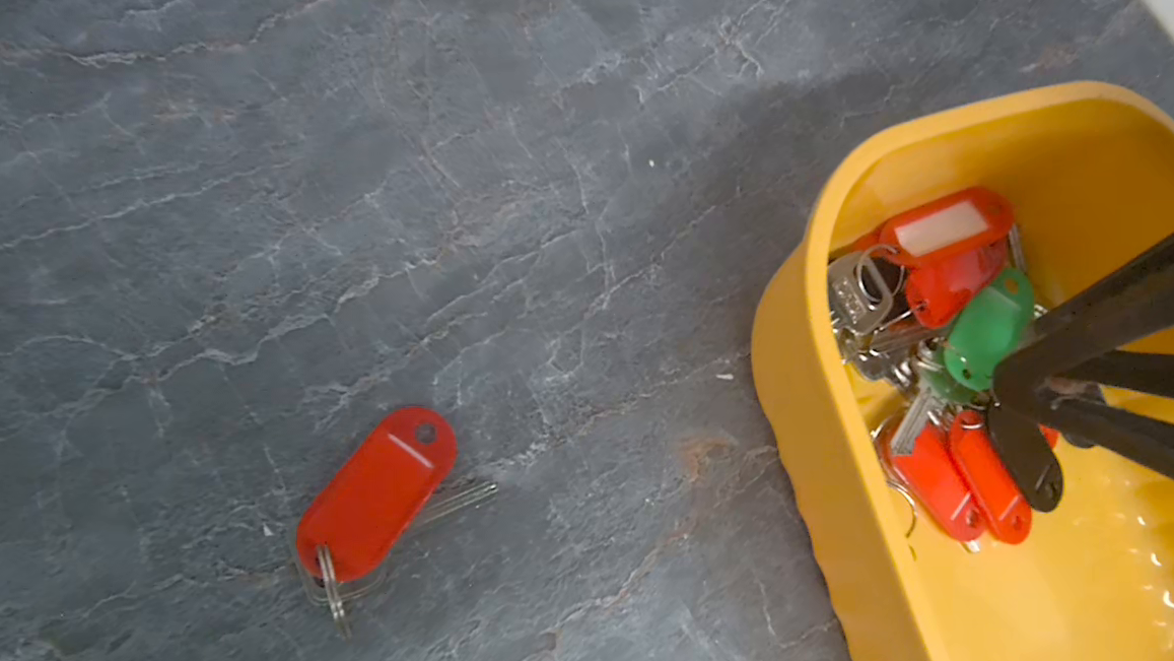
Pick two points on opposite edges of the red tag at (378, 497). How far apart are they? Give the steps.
Actual size: about 2.2 cm
Endpoints: (341, 469), (410, 521)
Size in pixels = sqrt((410 - 341)^2 + (521 - 469)^2) = 86 px
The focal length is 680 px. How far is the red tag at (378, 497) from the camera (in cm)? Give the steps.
Depth = focal length * actual size / size in pixels = 680 * 2.2 / 86 = 17.4 cm
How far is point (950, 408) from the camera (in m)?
0.239
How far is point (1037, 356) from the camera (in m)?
0.210
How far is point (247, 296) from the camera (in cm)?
18.5
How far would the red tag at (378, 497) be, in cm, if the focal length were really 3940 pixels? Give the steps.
Depth = focal length * actual size / size in pixels = 3940 * 2.2 / 86 = 100.8 cm
